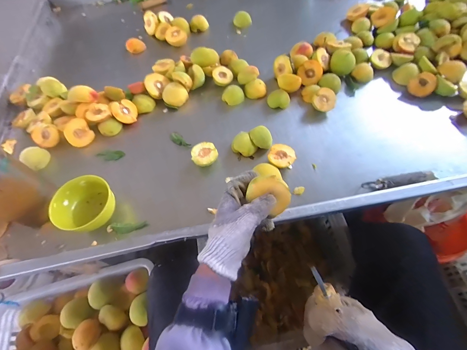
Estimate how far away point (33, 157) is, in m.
0.550
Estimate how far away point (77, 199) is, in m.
0.460
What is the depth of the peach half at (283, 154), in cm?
53.9
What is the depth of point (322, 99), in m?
0.606
